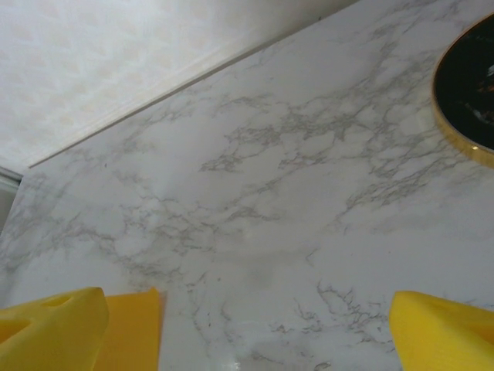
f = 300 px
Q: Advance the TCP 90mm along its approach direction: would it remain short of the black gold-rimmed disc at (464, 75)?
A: Yes.
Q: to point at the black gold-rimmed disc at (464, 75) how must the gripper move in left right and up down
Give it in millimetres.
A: Right by 177mm and up by 53mm.
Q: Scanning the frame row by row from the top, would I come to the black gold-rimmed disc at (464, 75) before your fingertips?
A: Yes.
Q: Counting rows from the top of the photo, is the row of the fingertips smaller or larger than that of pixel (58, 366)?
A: Smaller.
